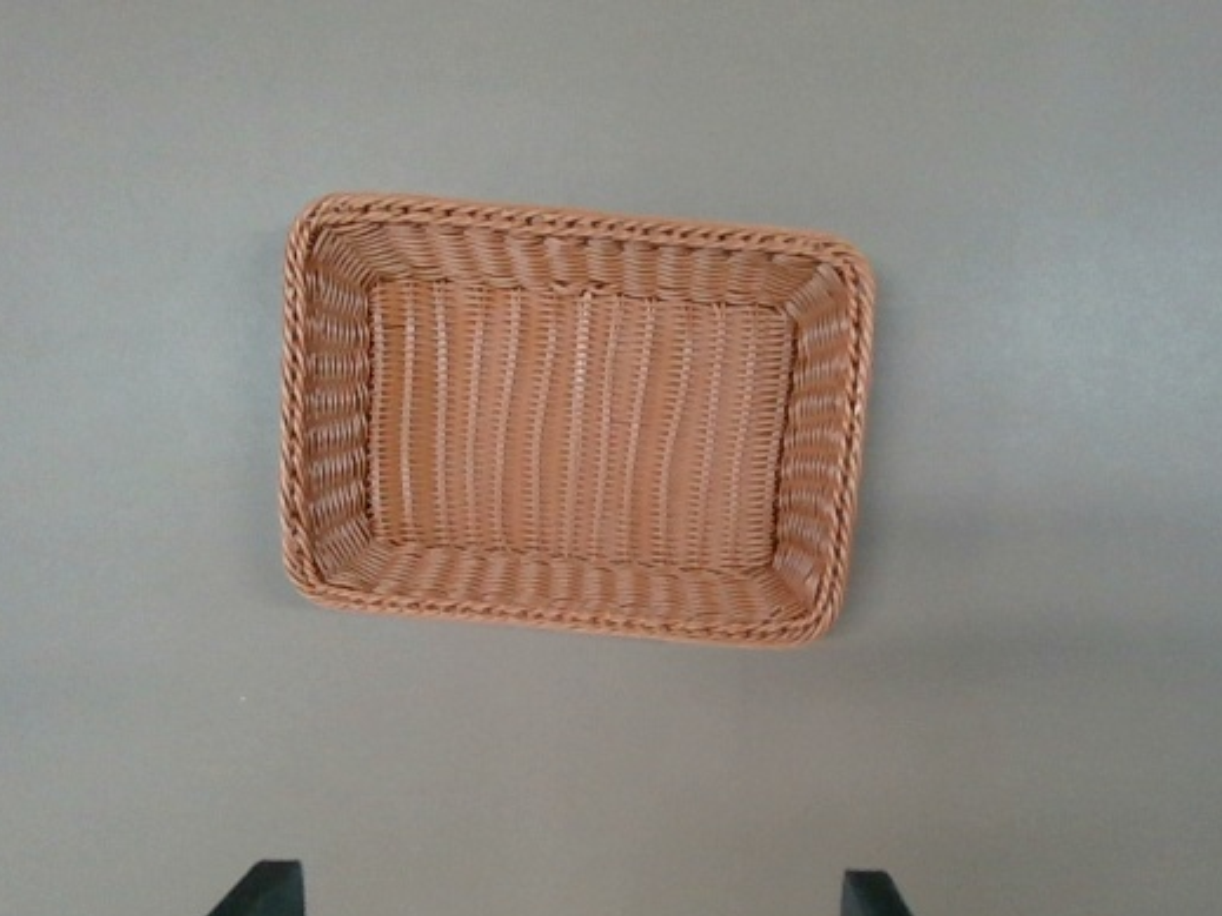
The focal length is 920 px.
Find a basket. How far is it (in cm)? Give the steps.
Position in the image: (585, 422)
Edges: (284, 394), (861, 446)
Size in the image = √((861 - 284)² + (446 - 394)²) = 579 px
Actual size ≈ 34.4 cm
Distance from the camera = focal length · actual size / size in the image = 920 · 34.4 / 579 = 54.7 cm
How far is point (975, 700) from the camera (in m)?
0.628
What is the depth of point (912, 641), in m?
0.622
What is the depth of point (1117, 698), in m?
0.628
